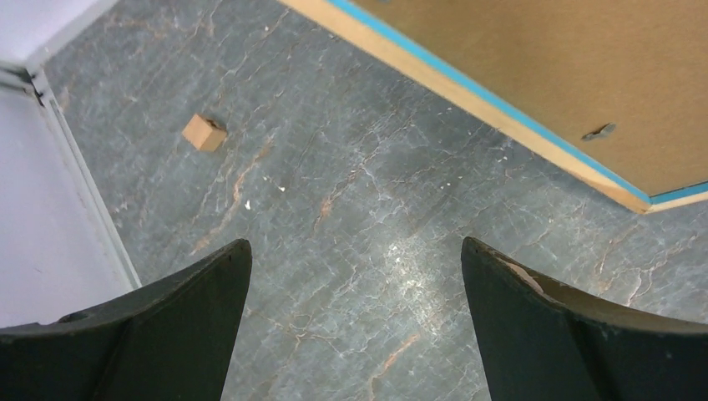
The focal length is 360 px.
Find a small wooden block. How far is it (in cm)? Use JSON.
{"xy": [204, 132], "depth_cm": 40.2}
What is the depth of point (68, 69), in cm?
48.0
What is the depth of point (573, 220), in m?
0.339
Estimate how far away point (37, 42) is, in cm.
49.0
